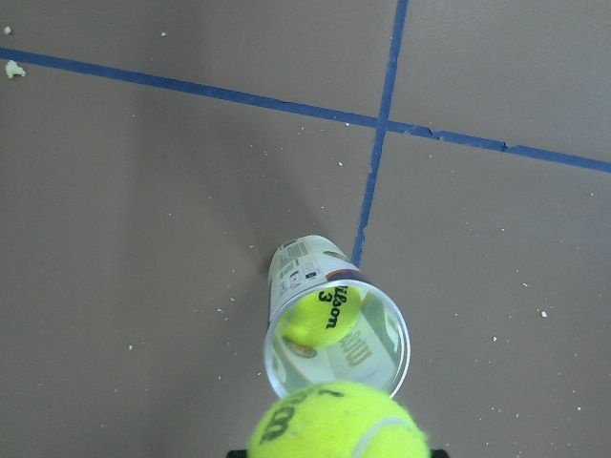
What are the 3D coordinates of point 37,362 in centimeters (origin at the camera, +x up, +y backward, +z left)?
(-12.9, -43.3, 26.2)

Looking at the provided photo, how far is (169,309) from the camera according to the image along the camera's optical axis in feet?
1.43

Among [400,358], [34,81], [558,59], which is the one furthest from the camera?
[558,59]

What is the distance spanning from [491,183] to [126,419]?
43.7 centimetres

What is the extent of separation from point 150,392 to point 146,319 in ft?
0.25

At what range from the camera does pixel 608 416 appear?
48.7cm

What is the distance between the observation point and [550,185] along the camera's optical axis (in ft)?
1.47

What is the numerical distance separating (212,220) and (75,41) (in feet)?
0.66

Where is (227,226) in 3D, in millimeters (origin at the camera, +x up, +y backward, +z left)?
(4, -429, 75)

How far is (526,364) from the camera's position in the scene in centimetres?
47.1

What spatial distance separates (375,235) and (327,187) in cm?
6.8

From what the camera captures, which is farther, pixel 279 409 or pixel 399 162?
pixel 399 162

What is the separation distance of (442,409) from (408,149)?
27.7cm

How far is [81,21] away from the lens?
396 mm

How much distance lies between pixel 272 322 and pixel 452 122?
11.81 inches

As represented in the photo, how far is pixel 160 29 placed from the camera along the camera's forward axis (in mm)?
402

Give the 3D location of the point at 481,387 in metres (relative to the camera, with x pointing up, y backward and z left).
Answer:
(-0.167, -0.471, -0.187)

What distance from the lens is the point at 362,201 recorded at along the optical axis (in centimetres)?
43.5

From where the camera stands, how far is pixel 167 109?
16.18 inches

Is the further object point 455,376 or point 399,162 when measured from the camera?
point 455,376

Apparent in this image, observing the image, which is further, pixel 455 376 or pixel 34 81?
pixel 455 376

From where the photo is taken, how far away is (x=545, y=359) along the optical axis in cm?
47.2

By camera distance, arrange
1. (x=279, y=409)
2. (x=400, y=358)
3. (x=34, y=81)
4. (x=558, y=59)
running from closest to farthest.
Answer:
(x=279, y=409), (x=400, y=358), (x=34, y=81), (x=558, y=59)
